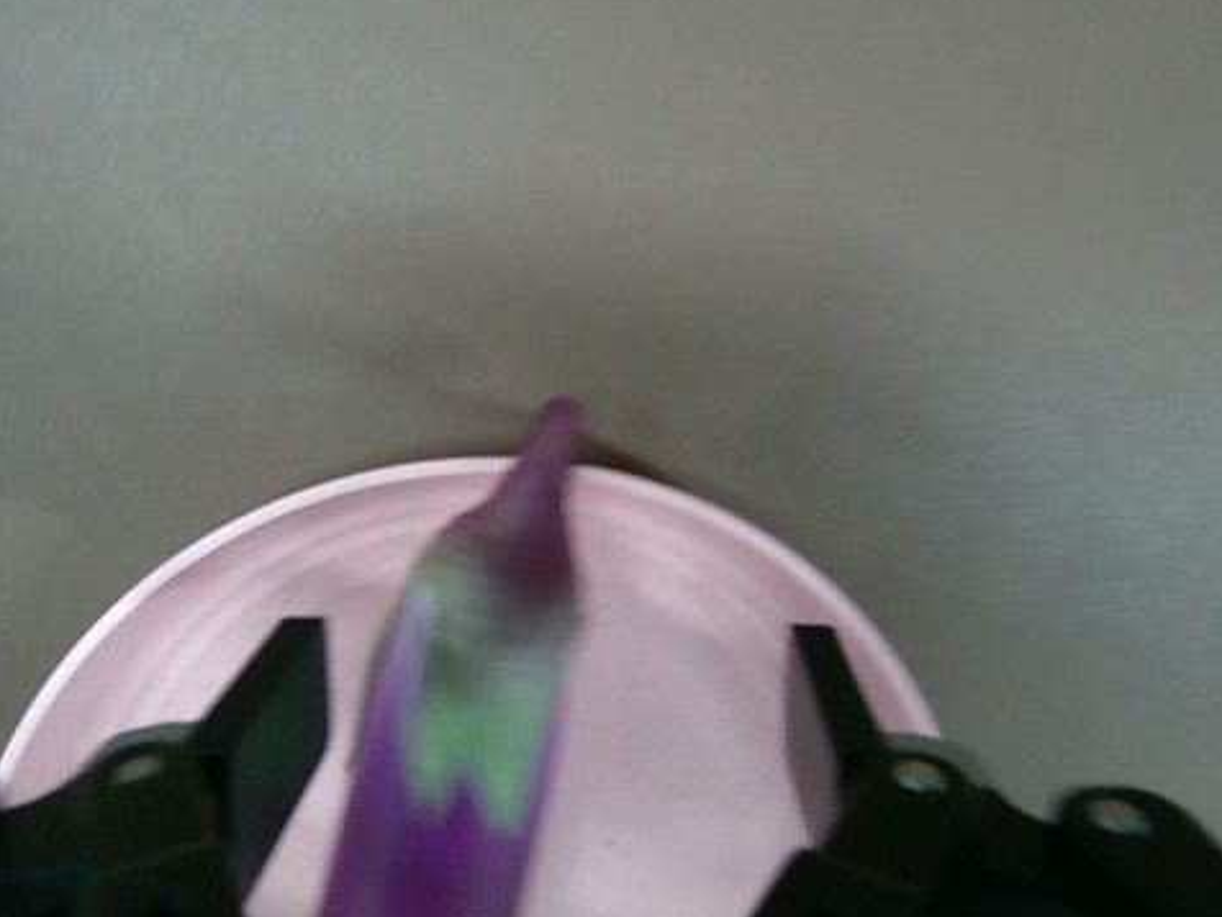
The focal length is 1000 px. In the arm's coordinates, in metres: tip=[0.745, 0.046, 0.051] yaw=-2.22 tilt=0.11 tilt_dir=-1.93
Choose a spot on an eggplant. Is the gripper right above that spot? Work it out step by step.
Eggplant: at (471, 710)
Where the gripper would land: (555, 687)
Gap right in the image ≈ -0.014 m
Gap up in the image ≈ -0.002 m
Image right, in the arm's axes = (cos(yaw), sin(yaw)) = (cos(-2.22), sin(-2.22)) = (-0.605, -0.797)
Image up, in the arm's axes = (-sin(yaw), cos(yaw)) = (0.797, -0.605)
Move = gap right * image right + gap up * image up = -0.014 * (-0.605, -0.797) + (-0.002) * (0.797, -0.605) = (0.007, 0.012) m
Target = tip + move = (0.745, 0.046) + (0.007, 0.012) = (0.752, 0.058) m
Distance to move = sqrt(0.007^2 + 0.012^2) = 0.014 m
Lined up (within 0.02 m)? 0.014 < 0.02, so yes
